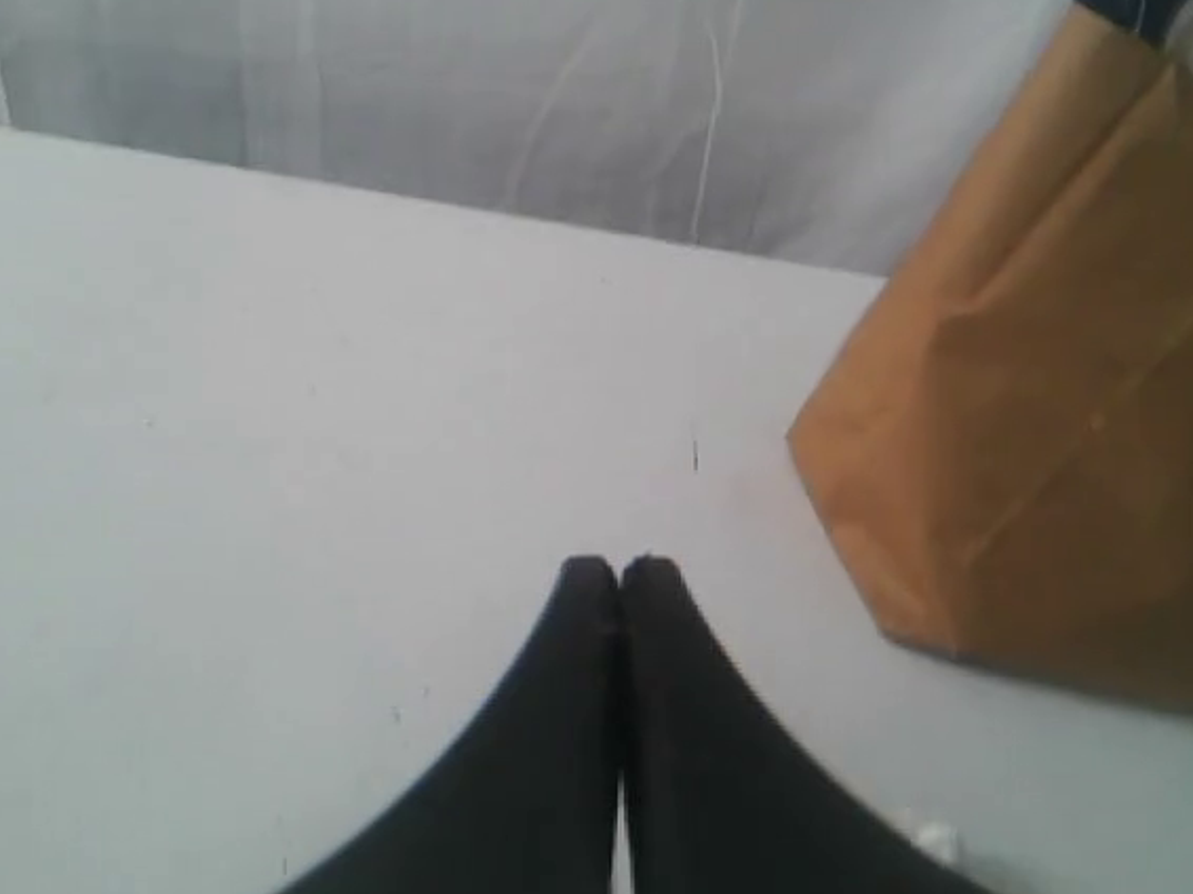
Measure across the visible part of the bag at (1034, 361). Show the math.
Actual size ≈ 25.1 cm
Opposite edges: (1034, 72), (1034, 675)
Size in pixels = 675 - 72 = 603 px
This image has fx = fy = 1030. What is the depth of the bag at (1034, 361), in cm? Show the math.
Distance = focal length × actual size / size in pixels = 1030 × 25.1 / 603 = 42.9 cm
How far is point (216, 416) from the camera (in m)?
0.518
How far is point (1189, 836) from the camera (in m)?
0.405
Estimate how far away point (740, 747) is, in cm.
7.8
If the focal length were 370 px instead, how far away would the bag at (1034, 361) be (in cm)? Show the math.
Distance = focal length × actual size / size in pixels = 370 × 25.1 / 603 = 15.4 cm
